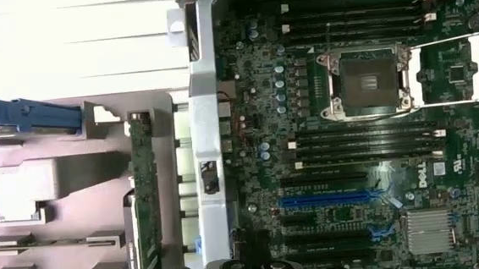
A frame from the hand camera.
Where in the image do you see a ribbed silver heat sink, and how far from the camera (in centimeters)?
Answer: <429, 231>, 33.6 cm
Point to a small white logo, then give the depth in centimeters.
Answer: <458, 167>, 34.2 cm
